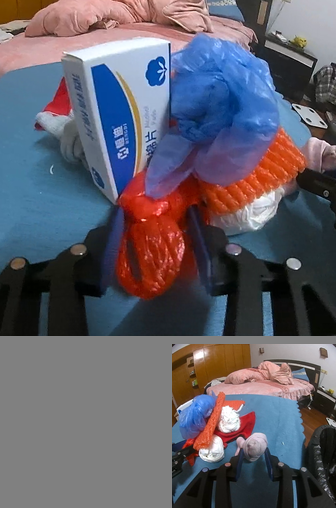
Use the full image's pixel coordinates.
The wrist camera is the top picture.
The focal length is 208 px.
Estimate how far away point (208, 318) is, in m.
0.097
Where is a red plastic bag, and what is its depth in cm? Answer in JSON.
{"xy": [152, 251], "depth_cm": 9.8}
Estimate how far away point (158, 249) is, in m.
0.098
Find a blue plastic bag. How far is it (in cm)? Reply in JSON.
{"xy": [222, 99], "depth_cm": 9.3}
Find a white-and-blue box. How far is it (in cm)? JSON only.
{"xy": [121, 116], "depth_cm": 10.5}
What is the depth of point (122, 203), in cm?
12.1
